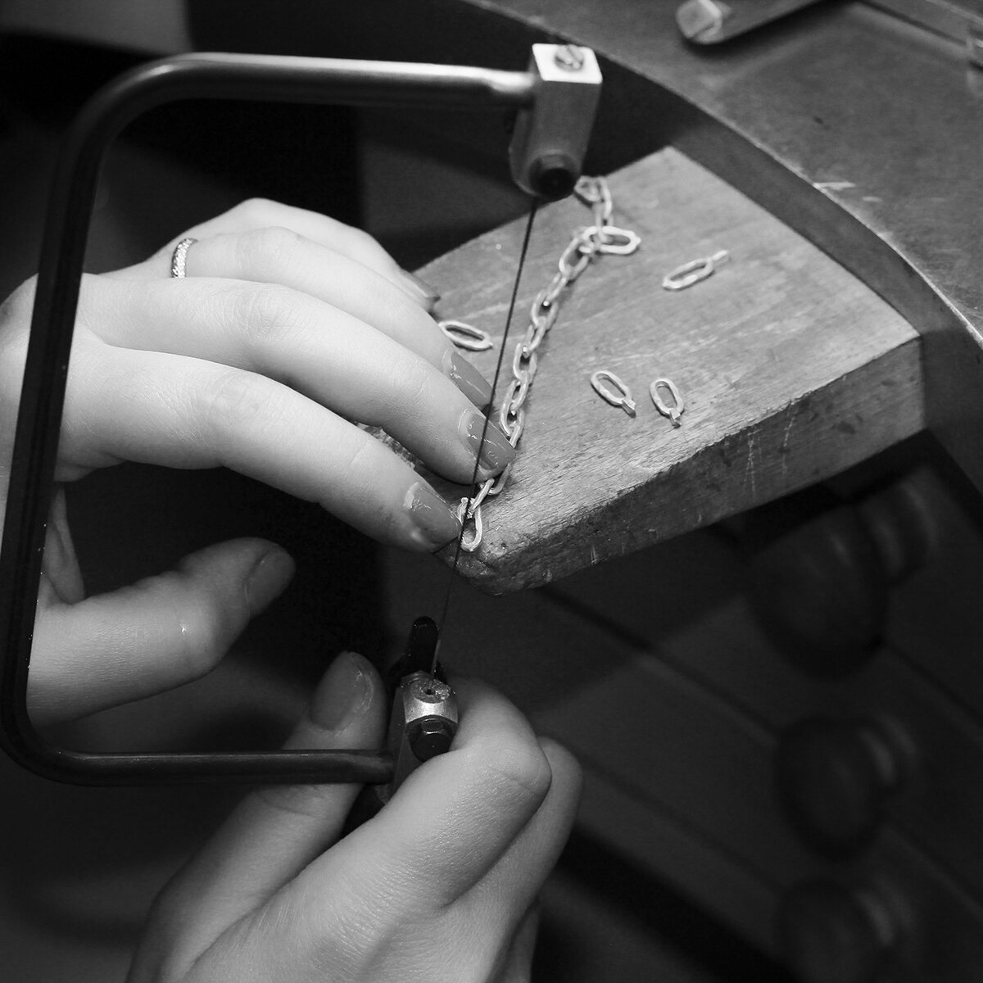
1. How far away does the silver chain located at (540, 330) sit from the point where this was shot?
Maybe 36.4 cm.
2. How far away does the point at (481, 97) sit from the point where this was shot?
Maybe 27.2 cm.
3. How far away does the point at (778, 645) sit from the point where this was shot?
Maybe 43.3 cm.
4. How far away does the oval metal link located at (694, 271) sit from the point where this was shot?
Maybe 38.1 cm.
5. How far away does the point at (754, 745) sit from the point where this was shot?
Maybe 42.0 cm.
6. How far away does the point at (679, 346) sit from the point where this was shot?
Maybe 36.3 cm.
